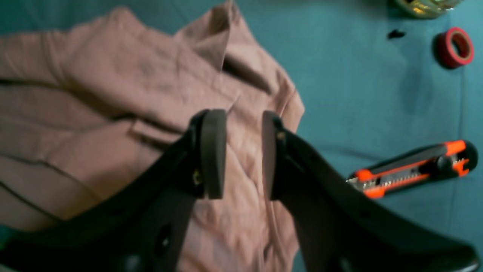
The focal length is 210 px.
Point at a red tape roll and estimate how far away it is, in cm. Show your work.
Pixel: (454, 47)
Edges: (446, 31), (463, 65)
Size in the image = √((463 - 446)² + (65 - 31)²) = 38 px
Actual size ≈ 4.5 cm
Distance from the camera = focal length × actual size / size in the image = 210 × 4.5 / 38 = 24.9 cm
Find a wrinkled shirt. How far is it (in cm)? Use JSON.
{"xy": [113, 106], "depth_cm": 20.1}
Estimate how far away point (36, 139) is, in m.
0.20
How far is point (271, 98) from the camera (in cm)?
22.5
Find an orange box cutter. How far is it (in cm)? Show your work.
Pixel: (411, 170)
Edges: (408, 153), (416, 185)
Size in the image = √((416 - 408)² + (185 - 153)²) = 33 px
Actual size ≈ 3.5 cm
Distance from the camera = focal length × actual size / size in the image = 210 × 3.5 / 33 = 22.3 cm
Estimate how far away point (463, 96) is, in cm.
25.2
